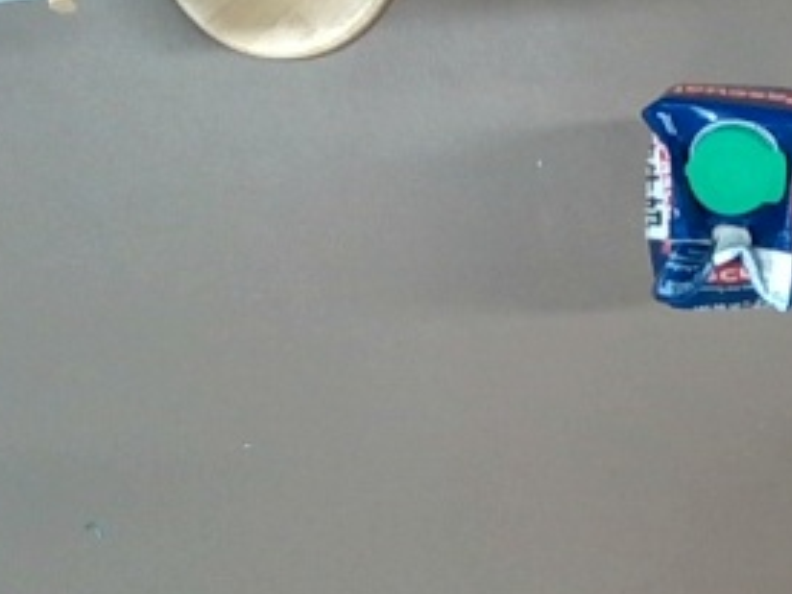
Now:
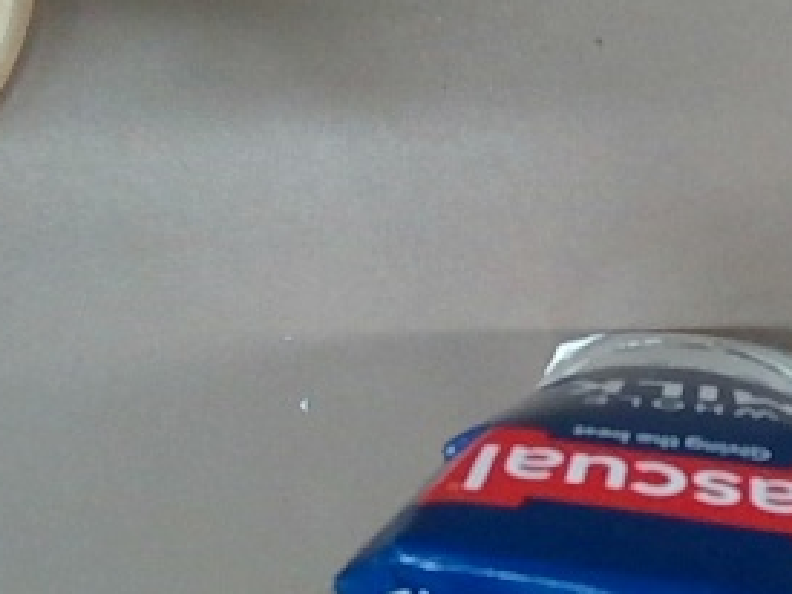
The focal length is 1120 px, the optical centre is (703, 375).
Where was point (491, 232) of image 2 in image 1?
[635, 66]
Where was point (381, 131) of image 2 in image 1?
[578, 16]
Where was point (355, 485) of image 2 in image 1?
[566, 206]
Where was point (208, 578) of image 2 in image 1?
[490, 260]
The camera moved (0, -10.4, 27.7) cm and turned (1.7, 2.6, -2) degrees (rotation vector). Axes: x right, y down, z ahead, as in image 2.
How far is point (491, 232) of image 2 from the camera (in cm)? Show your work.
Match in image 1: (635, 66)
Lens distortion: small
Corrected for the turn = (635, 66) rotated by (-1.7, -2.6, 2) degrees = (595, 97)
Parallax in y = 97 - 232 = -135 px
Pixels from centre = 97 - 375 = -278 px
Depth = (focal length × move down - pixels from centre × move ahead) / parallax = (1120 × (-10.4) - (-278) × 27.7) / (-135) = (-11648 - (-7700.6)) / (-135) = -3947.4 / (-135) = 29.2 cm
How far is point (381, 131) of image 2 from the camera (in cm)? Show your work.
Match in image 1: (578, 16)
Lens distortion: small
Corrected for the turn = (578, 16) rotated by (-1.7, -2.6, 2) degrees = (540, 45)
Parallax in x = 540 - 381 = 159 px
Pixels from centre = 540 - 703 = -163 px
Depth = (focal length × move right - pixels from centre × move ahead) / parallax = (1120 × 0 - (-163) × 27.7) / 159 = (0 - (-4515.1)) / 159 = 4515.1 / 159 = 28.4 cm
